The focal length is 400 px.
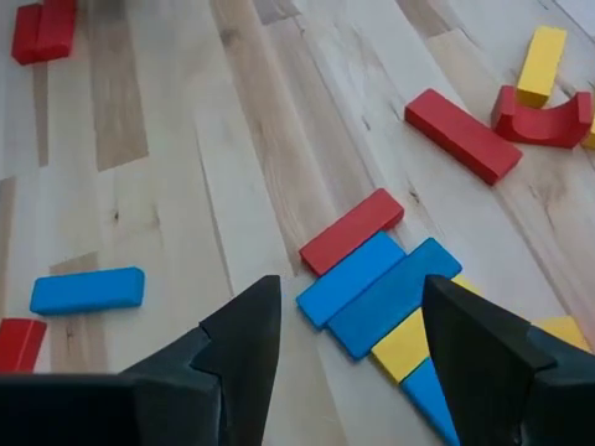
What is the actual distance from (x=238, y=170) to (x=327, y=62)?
0.135 meters

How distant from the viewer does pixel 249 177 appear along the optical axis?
324 millimetres

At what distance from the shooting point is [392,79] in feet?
1.147

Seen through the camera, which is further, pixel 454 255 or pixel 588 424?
pixel 454 255

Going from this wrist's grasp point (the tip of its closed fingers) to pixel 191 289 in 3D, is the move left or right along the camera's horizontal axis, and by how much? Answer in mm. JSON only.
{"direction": "left", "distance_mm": 89}

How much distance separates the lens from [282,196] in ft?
1.023

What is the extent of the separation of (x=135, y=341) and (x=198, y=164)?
14.5 cm

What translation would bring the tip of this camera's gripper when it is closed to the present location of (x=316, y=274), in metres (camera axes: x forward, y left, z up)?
(0.161, 0.001, -0.015)

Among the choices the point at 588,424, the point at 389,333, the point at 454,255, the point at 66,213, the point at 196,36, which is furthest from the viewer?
the point at 196,36

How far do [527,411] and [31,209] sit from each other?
381mm

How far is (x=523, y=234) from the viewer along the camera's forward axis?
27.1cm

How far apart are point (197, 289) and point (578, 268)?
25.7cm

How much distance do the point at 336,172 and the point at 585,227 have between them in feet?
0.585

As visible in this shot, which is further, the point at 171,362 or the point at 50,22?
the point at 50,22

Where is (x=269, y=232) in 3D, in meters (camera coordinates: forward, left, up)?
(0.300, 0.020, -0.007)

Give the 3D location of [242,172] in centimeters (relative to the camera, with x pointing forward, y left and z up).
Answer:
(32.7, 4.4, 4.0)

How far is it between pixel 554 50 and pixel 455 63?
0.251 ft

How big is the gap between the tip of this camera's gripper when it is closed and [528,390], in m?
0.054

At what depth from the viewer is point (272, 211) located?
30.7 centimetres

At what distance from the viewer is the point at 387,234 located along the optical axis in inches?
11.25

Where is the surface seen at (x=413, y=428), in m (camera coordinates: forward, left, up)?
(0.230, -0.067, -0.119)

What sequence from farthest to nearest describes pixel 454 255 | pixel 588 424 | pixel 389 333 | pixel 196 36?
pixel 196 36 > pixel 454 255 > pixel 389 333 > pixel 588 424

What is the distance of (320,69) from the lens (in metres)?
0.367

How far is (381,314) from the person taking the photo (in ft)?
0.811

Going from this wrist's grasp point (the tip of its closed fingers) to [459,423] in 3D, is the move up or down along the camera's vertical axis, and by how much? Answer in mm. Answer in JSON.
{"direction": "down", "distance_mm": 23}

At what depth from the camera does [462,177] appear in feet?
0.975

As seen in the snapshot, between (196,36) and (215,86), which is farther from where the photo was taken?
(196,36)
